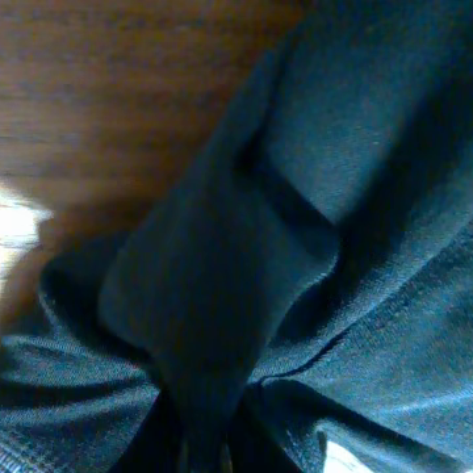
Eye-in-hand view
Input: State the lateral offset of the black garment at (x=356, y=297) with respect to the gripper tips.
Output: 1.3 in to the right
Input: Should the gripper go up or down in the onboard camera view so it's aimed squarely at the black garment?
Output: up
